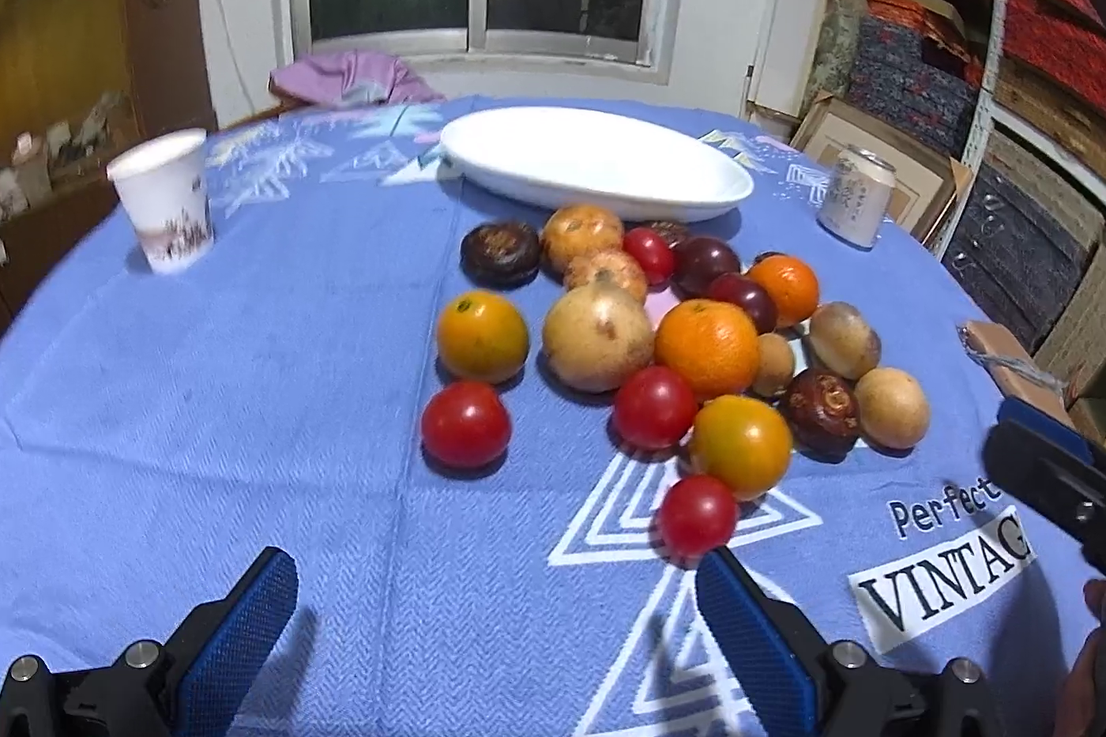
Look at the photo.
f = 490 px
If you use the paper cup as a reference, is the red cherry tomato at pixel (464, 426) on the left or the right in the photo?

Right

For the white plate at pixel (552, 158) to end up at the paper cup, does it shift right or left?

Left

To bring the purple cloth at pixel (355, 76) to the white plate at pixel (552, 158), should the robot move it toward the left or the right side of the image?

Right

Do you think the red cherry tomato at pixel (464, 426) is too wide for the gripper fingers if they open to 5 centimeters?

No

